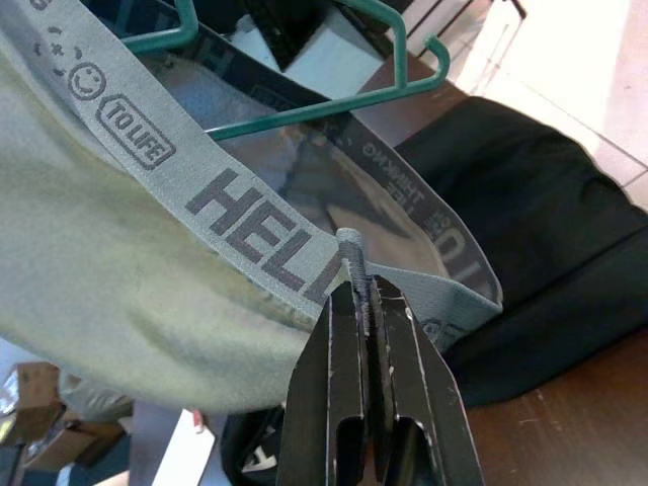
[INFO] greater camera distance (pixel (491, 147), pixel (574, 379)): Pixel (491, 147).
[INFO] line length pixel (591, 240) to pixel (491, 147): 5.1 inches.
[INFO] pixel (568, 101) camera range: 44.2 inches.
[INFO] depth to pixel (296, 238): 4.9 inches.
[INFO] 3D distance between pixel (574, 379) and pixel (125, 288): 10.7 inches.
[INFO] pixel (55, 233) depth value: 5.3 inches.
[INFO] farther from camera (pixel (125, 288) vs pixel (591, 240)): Pixel (591, 240).
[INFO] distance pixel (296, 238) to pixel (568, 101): 49.8 inches.
